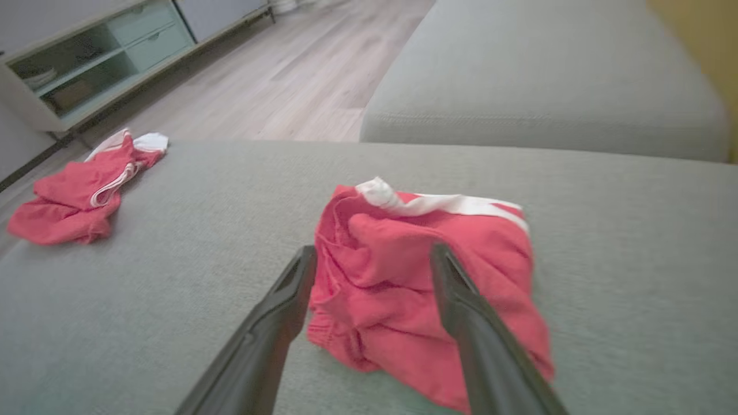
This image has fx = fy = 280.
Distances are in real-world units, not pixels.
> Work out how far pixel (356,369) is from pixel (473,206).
142 mm
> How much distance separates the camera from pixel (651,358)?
159 mm
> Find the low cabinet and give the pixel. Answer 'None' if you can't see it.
(86,68)
